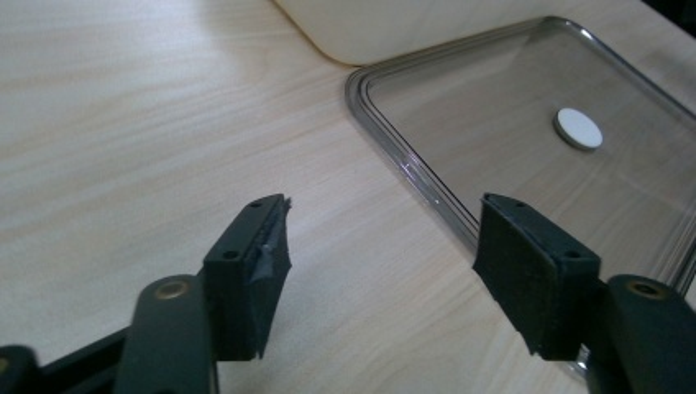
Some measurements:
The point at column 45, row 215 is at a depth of 13.1 cm.
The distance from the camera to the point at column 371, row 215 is 16.5 cm.
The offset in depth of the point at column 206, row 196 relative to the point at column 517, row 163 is -5.8 cm.
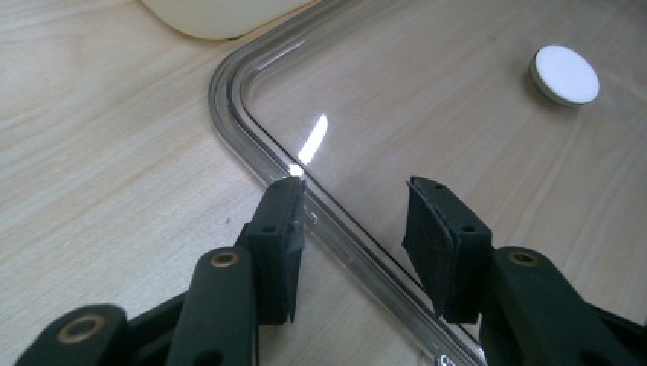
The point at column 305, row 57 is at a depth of 14.8 cm.
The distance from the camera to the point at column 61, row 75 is 11.7 cm.
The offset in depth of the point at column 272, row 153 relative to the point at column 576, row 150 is -4.0 cm.
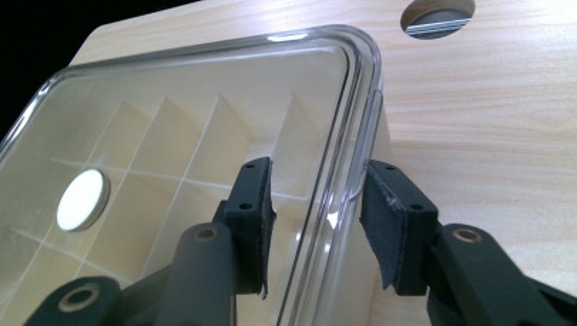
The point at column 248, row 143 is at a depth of 23.5 cm.
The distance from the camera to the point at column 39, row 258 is 22.2 cm.
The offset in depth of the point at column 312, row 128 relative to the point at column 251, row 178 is 10.8 cm.
